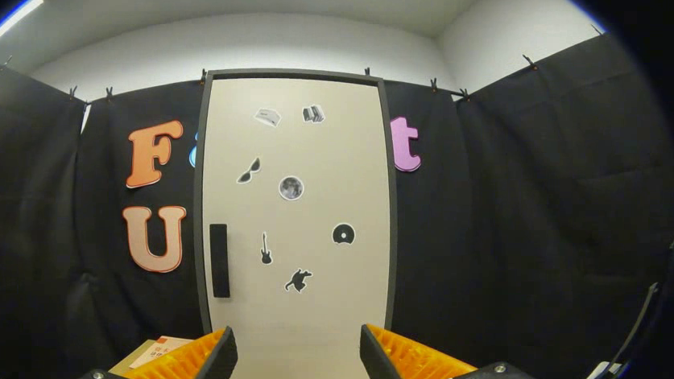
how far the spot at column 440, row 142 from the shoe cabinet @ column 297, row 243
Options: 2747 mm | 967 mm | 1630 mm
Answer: 967 mm
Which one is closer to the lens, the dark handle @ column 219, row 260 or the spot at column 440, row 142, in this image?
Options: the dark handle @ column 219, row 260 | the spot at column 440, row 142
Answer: the dark handle @ column 219, row 260
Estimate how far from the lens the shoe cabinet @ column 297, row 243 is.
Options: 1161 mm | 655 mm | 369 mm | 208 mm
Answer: 369 mm
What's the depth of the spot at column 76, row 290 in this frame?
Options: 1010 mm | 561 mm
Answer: 561 mm
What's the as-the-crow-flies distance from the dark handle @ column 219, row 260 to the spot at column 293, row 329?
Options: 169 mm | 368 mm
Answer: 169 mm
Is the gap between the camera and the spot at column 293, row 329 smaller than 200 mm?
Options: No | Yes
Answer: No
